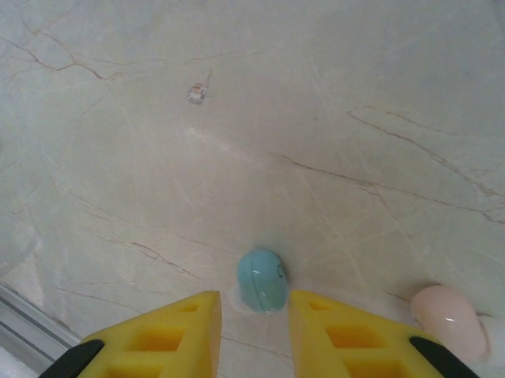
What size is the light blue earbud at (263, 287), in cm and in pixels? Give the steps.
True span ≈ 2.0 cm
Endpoints: (255, 250), (269, 313)
Span in the image = sqrt((269 - 255)^2 + (313 - 250)^2) = 65 px
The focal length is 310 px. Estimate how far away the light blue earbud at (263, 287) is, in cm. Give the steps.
Distance from the camera = focal length * true span / span in the image = 310 * 2.0 / 65 = 9.5 cm
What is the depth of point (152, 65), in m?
0.095
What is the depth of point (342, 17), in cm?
7.2
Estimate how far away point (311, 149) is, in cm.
8.6
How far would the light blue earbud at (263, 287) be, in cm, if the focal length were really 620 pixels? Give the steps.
Distance from the camera = focal length * true span / span in the image = 620 * 2.0 / 65 = 19.1 cm
